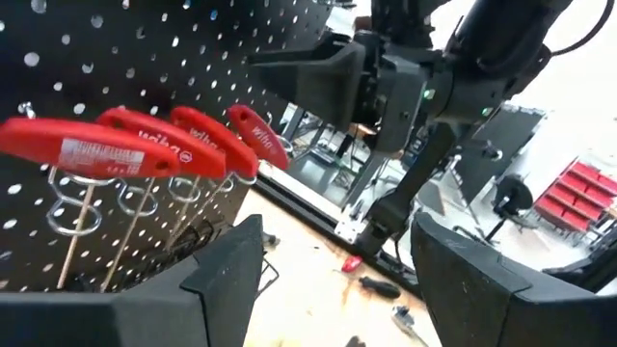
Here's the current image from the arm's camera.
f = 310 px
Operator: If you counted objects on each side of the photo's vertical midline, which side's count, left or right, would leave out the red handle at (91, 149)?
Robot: right
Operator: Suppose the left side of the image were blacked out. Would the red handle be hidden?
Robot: yes
